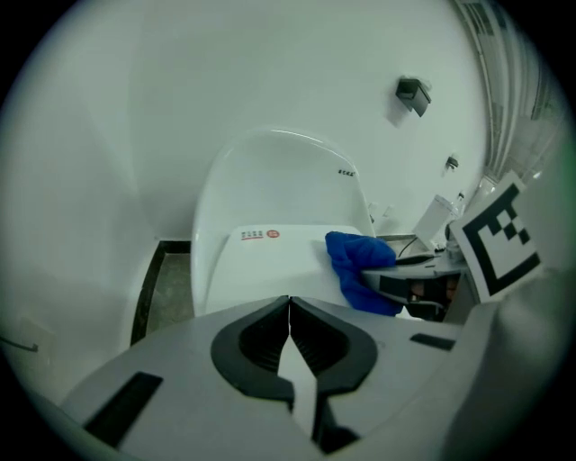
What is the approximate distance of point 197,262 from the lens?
0.548 ft

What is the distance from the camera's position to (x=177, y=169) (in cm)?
40.1

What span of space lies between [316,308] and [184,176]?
0.594m

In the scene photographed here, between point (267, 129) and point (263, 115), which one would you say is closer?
point (267, 129)

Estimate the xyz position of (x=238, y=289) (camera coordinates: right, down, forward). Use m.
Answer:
(-0.063, 0.076, 0.161)

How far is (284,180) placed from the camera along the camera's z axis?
0.849 feet

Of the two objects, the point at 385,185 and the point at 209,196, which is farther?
the point at 385,185

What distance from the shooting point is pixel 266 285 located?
17.1 cm

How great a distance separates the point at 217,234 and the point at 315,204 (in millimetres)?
215

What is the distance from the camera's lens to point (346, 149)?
52.9 cm

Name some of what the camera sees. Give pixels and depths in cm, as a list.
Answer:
- cloth [360, 266]: 16.1 cm
- lid [262, 269]: 18.4 cm

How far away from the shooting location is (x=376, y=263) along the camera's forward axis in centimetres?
14.7

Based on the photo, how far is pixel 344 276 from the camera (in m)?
0.168

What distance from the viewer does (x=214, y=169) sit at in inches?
7.32

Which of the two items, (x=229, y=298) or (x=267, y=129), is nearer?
(x=229, y=298)

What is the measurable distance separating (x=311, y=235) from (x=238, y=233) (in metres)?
0.135

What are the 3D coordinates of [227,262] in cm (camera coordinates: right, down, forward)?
(-8.7, 4.6, 18.2)

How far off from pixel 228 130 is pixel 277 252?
451 mm
